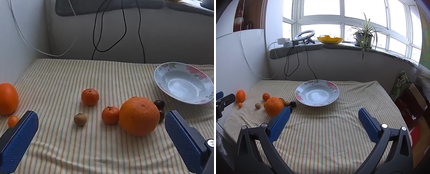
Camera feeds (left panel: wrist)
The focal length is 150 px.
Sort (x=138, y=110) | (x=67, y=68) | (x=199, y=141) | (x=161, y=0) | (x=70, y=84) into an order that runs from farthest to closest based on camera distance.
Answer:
(x=161, y=0)
(x=67, y=68)
(x=70, y=84)
(x=138, y=110)
(x=199, y=141)

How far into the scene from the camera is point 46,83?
38.2 cm

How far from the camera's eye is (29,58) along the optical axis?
1.454 feet

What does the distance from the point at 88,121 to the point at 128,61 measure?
0.40 meters

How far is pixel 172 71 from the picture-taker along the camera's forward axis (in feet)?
1.35

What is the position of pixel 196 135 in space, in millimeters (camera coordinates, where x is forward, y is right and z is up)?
(75, 53, -31)

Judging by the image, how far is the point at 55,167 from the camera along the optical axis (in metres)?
0.21

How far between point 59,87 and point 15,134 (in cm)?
30.8

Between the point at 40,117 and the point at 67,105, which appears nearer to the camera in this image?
the point at 40,117

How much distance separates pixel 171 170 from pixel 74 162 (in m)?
0.16

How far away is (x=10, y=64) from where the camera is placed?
0.35 metres

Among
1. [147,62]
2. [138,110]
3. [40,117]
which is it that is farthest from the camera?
[147,62]

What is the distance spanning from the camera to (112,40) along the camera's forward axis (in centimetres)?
56.6

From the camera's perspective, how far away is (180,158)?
0.742 feet

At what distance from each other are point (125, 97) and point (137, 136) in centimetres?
11.4

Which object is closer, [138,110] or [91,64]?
[138,110]

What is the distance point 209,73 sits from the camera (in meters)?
0.43

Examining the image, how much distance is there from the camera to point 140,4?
0.48m

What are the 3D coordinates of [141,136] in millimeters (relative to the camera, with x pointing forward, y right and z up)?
(269, 65, -94)

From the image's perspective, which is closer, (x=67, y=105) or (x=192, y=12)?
(x=67, y=105)

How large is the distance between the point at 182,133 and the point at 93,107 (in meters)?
0.26

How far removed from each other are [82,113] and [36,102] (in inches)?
4.89

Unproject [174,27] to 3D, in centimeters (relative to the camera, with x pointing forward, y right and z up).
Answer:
(53.2, 27.9, 23.3)
